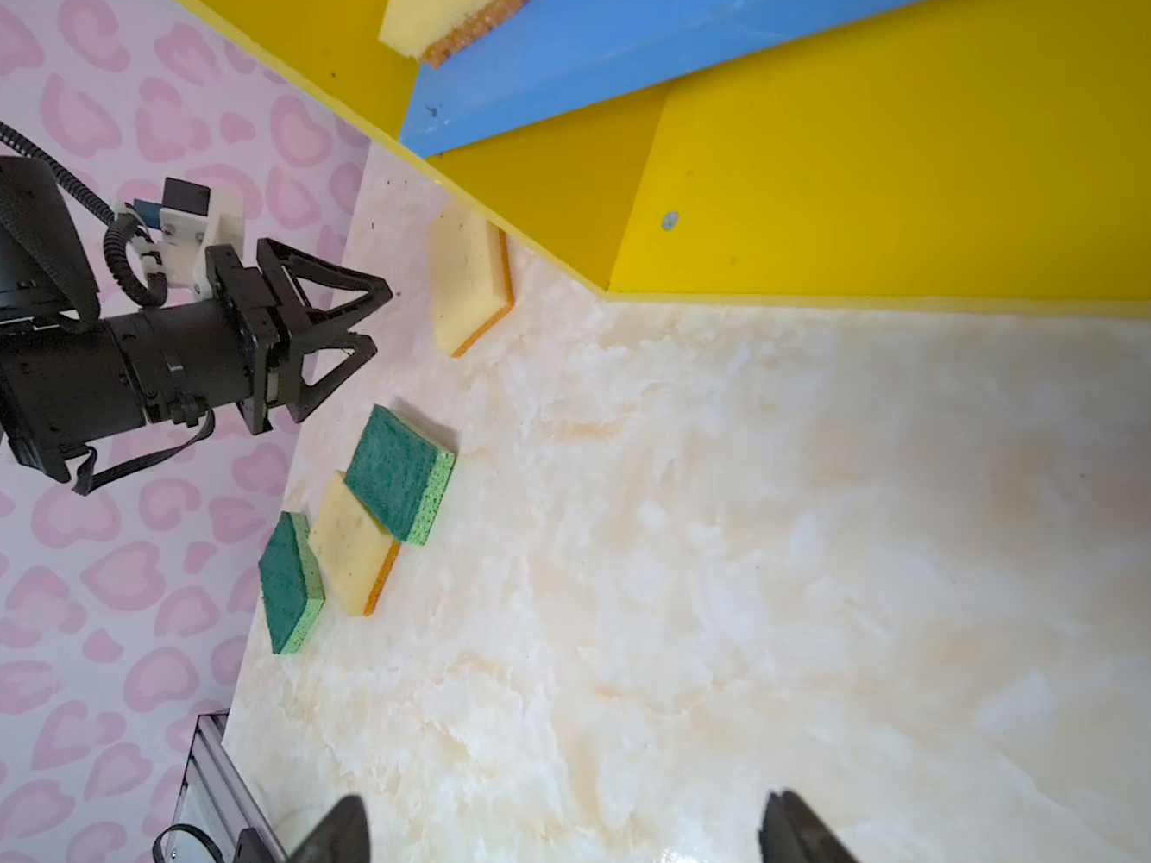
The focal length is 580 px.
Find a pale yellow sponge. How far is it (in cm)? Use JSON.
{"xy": [473, 297], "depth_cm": 40.9}
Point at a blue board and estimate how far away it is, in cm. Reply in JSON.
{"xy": [605, 35], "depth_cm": 14.7}
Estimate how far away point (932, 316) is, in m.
0.216
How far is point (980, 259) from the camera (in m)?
0.197
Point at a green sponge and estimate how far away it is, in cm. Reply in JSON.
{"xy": [398, 474], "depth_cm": 43.4}
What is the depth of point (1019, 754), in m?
0.175
